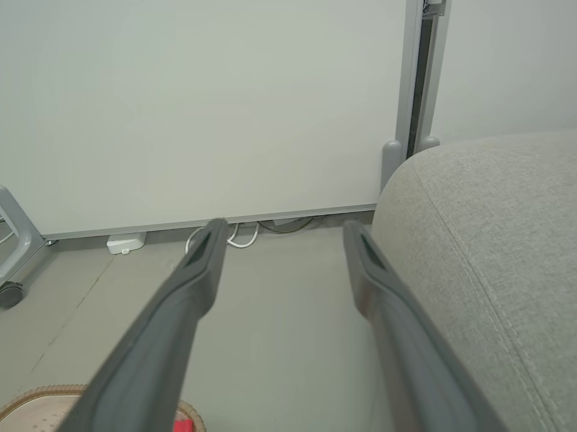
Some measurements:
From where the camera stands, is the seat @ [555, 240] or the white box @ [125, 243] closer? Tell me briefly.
Should be the seat.
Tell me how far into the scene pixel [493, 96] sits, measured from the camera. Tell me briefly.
I'd estimate 0.573 m.
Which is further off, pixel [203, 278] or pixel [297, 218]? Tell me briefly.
Pixel [297, 218] is further.
